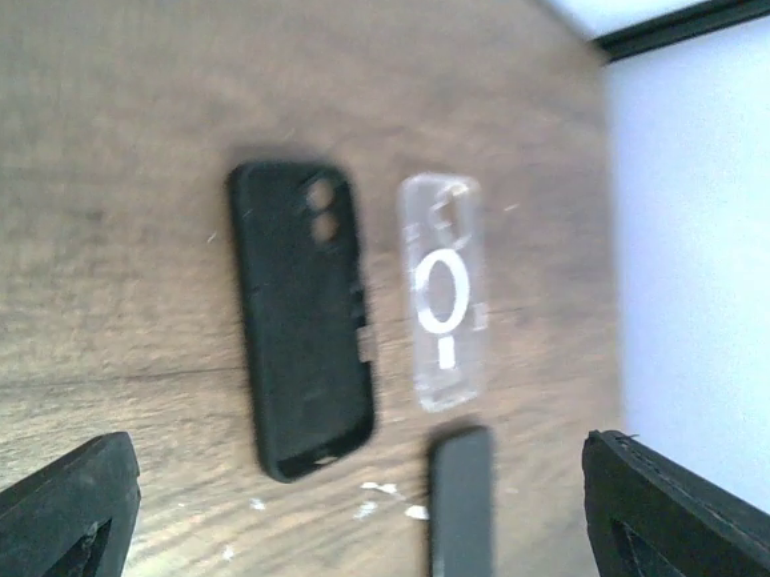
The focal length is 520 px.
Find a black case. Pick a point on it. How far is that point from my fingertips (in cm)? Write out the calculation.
Where the fingertips would meet: pixel (357, 464), depth ≈ 9.5 cm
Black case: pixel (303, 316), depth ≈ 26.3 cm
Ahead = object depth - fingertip depth = 26.3 - 9.5 = 16.8 cm
Right of the fingertips ≈ -2.6 cm
Down from the fingertips ≈ -1.3 cm
Total distance = √(ahead² + right² + down²) = √(16.8² + (-2.6)² + (-1.3)²) = 17.0 cm
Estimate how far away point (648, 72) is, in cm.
65.9
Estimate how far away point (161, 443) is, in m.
0.210
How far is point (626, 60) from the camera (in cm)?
67.7
